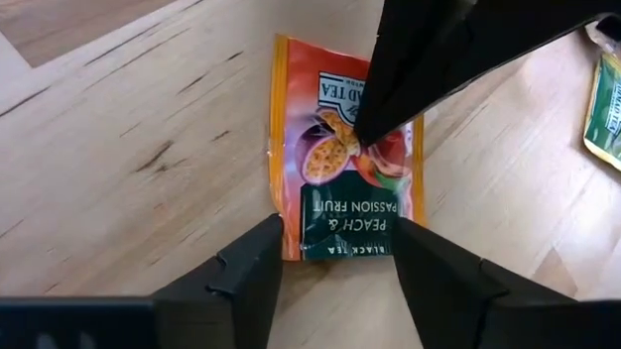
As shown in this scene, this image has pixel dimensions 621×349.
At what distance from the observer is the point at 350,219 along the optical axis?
0.361 feet

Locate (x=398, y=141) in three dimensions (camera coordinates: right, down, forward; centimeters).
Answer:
(3.3, -1.2, 11.9)

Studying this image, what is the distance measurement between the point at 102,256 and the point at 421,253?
84 millimetres

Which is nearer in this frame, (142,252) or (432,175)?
(142,252)

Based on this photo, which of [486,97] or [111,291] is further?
[486,97]

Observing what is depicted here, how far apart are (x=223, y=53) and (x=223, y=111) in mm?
18

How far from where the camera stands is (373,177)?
0.114 metres

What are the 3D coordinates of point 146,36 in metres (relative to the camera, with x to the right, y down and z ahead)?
(-0.047, -0.039, 0.092)

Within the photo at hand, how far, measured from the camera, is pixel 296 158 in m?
0.106

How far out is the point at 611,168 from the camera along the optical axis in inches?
6.50

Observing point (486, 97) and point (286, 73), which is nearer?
point (286, 73)

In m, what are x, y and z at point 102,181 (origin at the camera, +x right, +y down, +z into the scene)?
(-0.056, 0.002, 0.087)

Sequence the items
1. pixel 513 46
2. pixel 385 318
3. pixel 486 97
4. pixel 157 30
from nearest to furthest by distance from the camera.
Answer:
pixel 513 46
pixel 157 30
pixel 385 318
pixel 486 97

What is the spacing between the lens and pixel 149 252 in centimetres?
8.8

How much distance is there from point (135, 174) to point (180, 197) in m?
0.013

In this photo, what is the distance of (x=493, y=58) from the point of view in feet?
0.242

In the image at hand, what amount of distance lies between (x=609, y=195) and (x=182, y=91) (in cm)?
20.9

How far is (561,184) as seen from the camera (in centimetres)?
15.2

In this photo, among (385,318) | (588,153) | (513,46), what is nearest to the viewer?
(513,46)

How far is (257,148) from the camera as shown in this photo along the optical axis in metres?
0.102

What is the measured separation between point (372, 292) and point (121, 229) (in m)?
0.083

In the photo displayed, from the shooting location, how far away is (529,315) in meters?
0.049

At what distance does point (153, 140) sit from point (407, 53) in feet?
0.252
